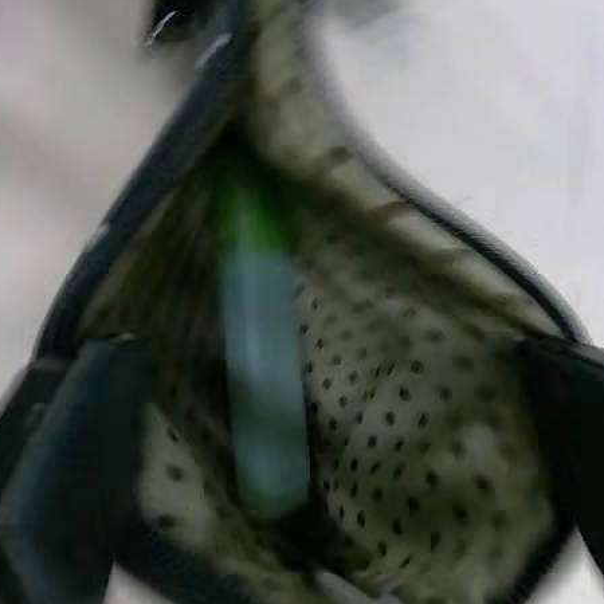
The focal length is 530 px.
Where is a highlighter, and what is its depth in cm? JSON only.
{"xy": [261, 376], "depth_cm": 13.6}
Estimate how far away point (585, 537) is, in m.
0.079
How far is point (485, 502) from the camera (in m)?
0.101
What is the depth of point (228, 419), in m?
0.142
